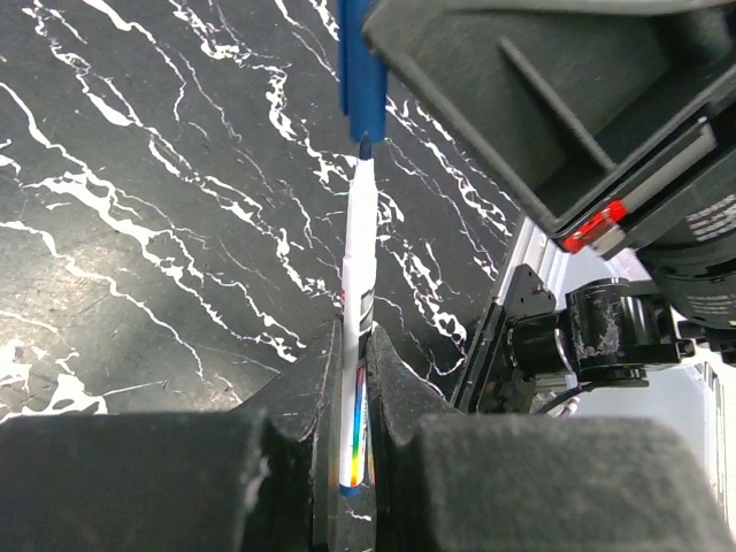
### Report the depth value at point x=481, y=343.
It's 0.434 meters away.

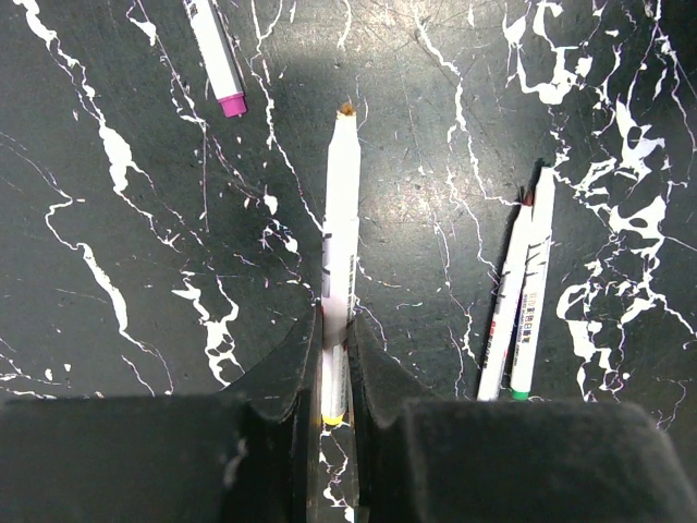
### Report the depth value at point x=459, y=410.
It's 0.033 meters away.

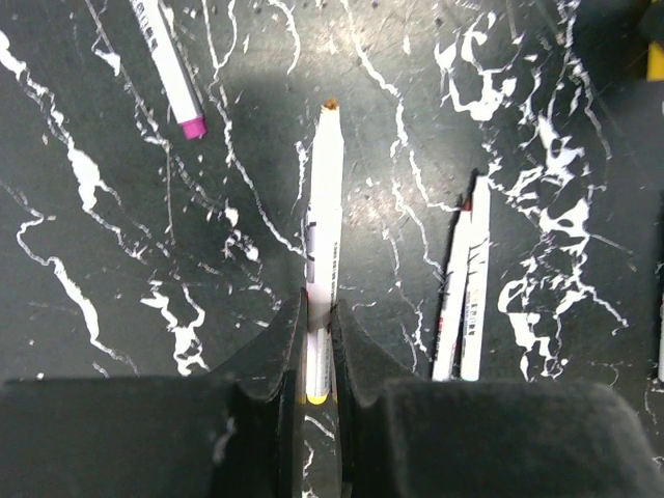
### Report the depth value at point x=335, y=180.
It's 0.111 meters away.

